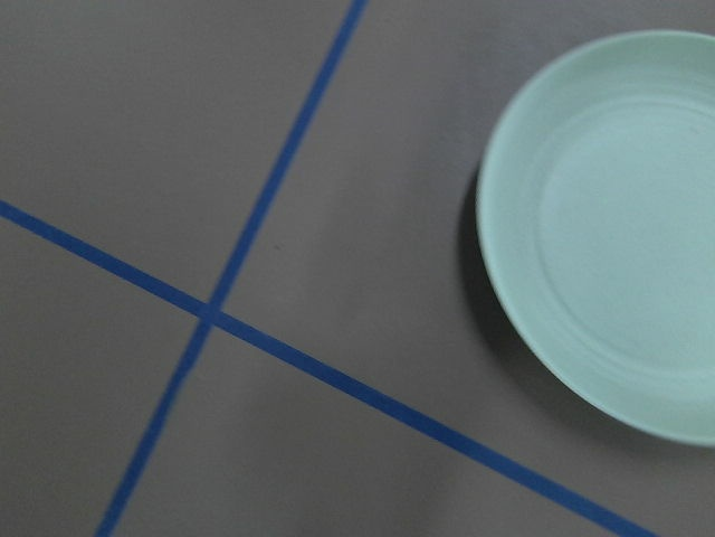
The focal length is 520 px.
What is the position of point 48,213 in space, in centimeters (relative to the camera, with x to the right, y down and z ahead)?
(-21.2, -3.7, 35.3)

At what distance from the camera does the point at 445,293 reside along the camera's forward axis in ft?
1.05

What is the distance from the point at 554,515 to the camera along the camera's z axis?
300 mm

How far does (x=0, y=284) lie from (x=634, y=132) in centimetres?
42.3

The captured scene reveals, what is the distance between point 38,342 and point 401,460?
248 mm

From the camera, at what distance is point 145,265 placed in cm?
34.1

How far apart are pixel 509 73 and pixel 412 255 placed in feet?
0.45

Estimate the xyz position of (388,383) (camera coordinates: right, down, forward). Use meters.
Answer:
(0.019, 0.072, 0.319)

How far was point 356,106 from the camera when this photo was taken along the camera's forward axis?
34.5 centimetres

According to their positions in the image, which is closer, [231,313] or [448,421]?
[448,421]

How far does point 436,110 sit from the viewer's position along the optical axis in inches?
13.34

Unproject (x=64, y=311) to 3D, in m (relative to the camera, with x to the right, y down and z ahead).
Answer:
(-0.195, 0.030, 0.341)

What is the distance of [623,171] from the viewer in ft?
1.02

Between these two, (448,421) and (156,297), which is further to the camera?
(156,297)

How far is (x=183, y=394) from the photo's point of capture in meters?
0.33

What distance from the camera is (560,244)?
1.009ft

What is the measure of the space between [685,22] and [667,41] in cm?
4.4

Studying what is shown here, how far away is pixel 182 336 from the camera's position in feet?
1.09

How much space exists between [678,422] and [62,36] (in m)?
0.47

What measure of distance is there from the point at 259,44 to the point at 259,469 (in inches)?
11.12

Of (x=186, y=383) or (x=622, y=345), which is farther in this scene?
(x=186, y=383)
